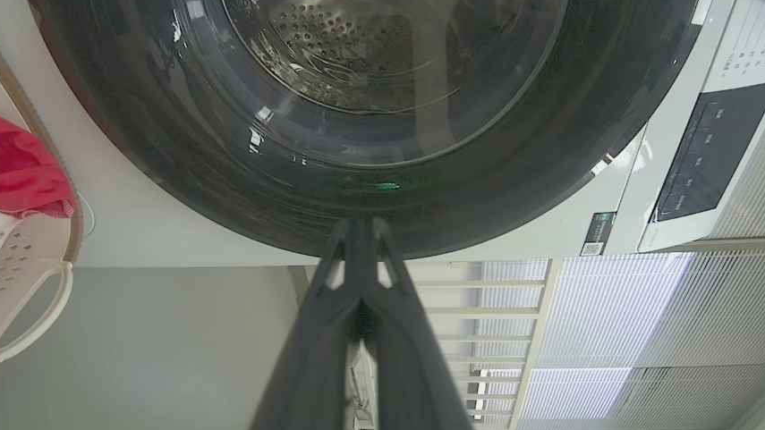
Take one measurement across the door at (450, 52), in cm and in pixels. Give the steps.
Real span ≈ 48.3 cm
Opposite edges: (51, 52), (683, 52)
Span in the image = 683 − 51 = 632 px
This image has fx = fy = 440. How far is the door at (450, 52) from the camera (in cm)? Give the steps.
Distance = focal length × real span / span in the image = 440 × 48.3 / 632 = 33.6 cm
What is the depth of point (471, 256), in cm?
46.5
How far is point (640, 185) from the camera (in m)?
0.398
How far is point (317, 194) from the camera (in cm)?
45.2
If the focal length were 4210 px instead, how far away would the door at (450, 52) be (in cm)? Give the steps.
Distance = focal length × real span / span in the image = 4210 × 48.3 / 632 = 321.7 cm
